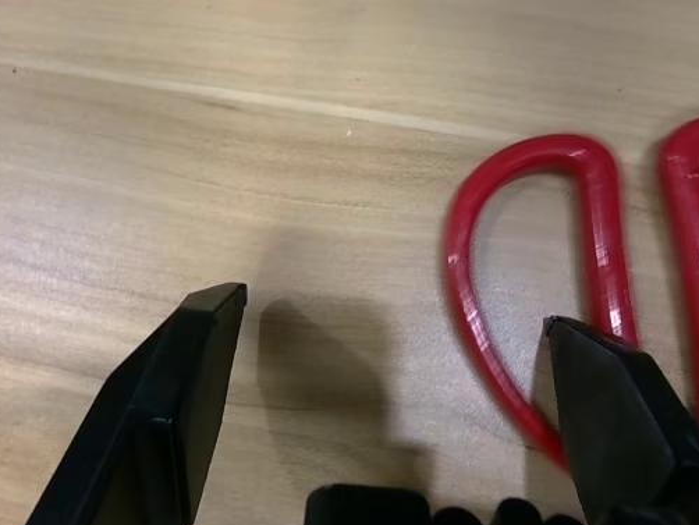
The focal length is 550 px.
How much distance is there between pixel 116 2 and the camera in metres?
0.156

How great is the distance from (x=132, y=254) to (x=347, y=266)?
2.20 inches

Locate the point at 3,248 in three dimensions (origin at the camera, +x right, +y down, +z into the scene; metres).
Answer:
(-0.092, -0.003, 0.149)

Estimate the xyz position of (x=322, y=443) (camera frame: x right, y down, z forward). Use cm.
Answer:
(-0.7, 4.4, 13.2)

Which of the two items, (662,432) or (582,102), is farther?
(582,102)

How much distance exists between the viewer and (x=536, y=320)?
132mm

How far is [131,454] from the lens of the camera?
0.253 ft

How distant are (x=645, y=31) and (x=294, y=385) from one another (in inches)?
4.88

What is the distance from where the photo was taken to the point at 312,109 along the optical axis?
0.145 m

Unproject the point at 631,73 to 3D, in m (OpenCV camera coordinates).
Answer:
(0.070, -0.047, 0.136)

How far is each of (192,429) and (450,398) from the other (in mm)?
66

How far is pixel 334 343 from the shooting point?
135 mm

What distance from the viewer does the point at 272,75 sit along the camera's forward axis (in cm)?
14.7

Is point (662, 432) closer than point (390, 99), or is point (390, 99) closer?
point (662, 432)

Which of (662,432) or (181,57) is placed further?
(181,57)

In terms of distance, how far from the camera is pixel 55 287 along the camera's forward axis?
0.145 m

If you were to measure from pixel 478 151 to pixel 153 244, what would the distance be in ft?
0.282

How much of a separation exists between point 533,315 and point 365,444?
5.2 centimetres

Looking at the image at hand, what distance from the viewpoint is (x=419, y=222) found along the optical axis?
0.137 meters

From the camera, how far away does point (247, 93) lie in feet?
0.484

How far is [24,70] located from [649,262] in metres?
0.172
